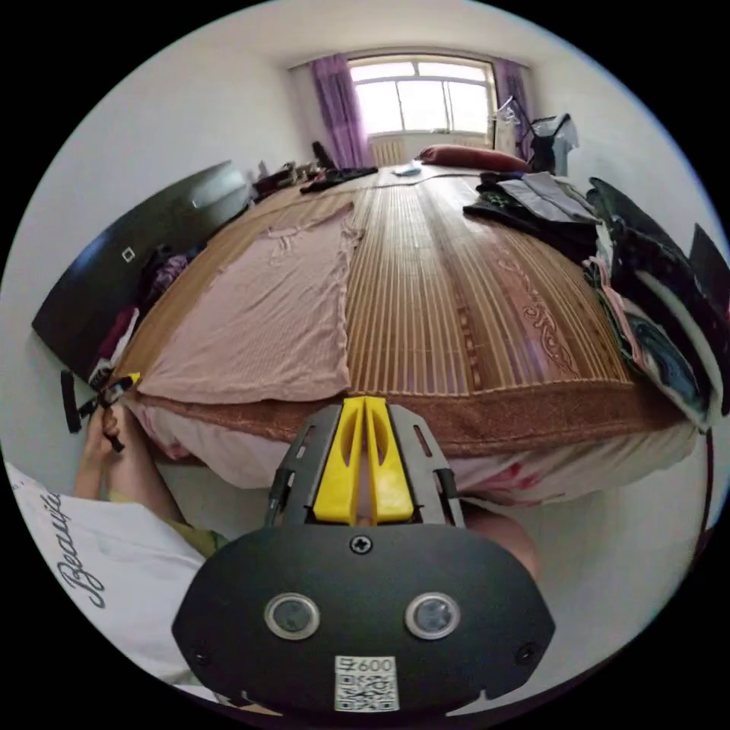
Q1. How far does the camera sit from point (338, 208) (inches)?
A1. About 26.4 in.

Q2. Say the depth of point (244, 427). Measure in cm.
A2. About 26.7 cm.

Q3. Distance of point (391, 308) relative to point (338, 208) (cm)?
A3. About 64.2 cm.

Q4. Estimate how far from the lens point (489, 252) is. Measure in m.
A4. About 0.319 m.

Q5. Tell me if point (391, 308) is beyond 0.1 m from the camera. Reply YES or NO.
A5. YES.

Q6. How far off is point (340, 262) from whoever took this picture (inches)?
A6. About 17.3 in.

